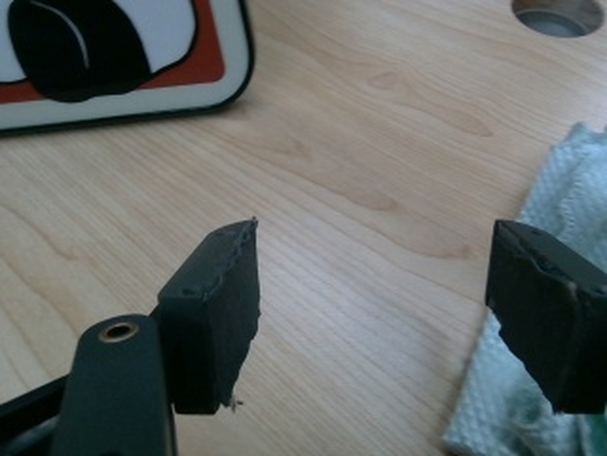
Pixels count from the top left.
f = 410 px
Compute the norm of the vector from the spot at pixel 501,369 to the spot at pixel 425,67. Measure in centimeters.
14.8 cm
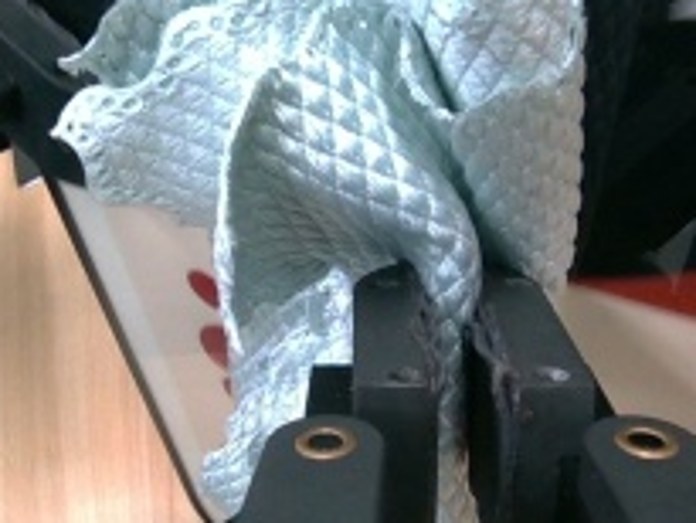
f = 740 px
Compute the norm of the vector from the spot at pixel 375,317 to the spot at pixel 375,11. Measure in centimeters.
3.4 cm
